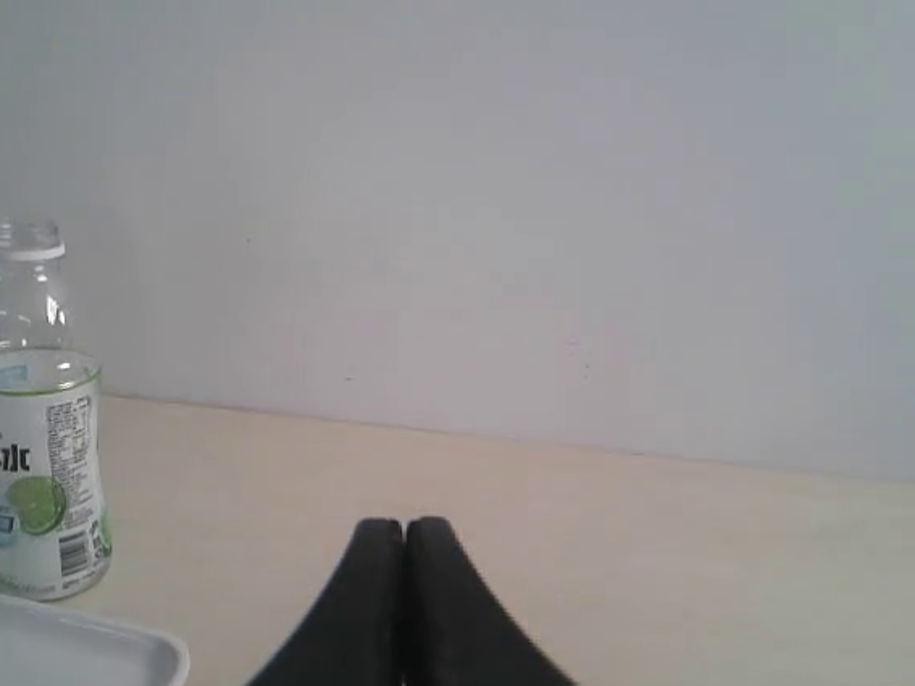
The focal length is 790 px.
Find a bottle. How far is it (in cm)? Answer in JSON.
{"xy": [36, 420], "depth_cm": 43.6}
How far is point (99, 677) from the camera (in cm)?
42.1
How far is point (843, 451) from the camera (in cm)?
68.7
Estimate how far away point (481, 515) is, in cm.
61.0
